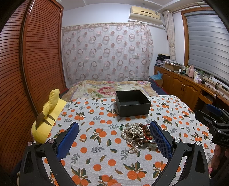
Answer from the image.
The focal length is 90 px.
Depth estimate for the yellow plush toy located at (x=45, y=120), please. 407 mm
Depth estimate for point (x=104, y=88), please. 1344 mm
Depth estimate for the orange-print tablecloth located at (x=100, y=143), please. 240 mm
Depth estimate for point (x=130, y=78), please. 2267 mm
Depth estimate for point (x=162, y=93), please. 1133 mm
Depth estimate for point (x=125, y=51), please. 1942 mm
